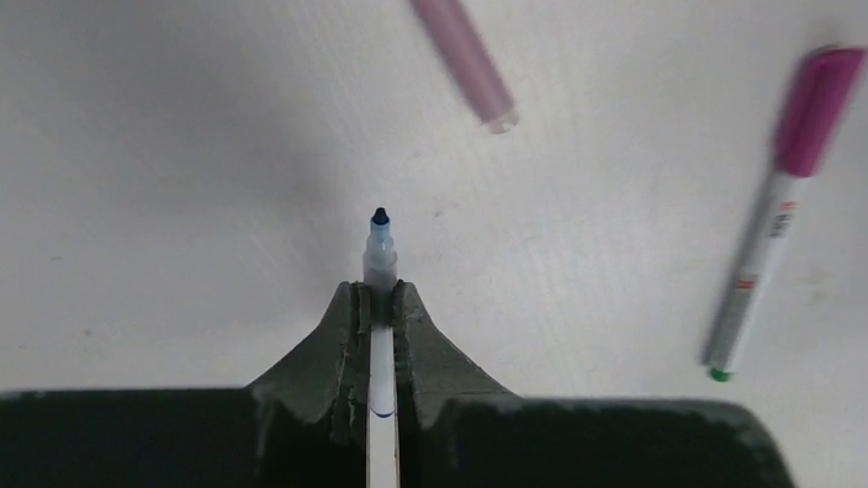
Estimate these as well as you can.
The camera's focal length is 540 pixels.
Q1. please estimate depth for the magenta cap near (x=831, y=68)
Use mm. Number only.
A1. 161

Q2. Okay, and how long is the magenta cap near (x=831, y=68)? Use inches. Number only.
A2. 1.6

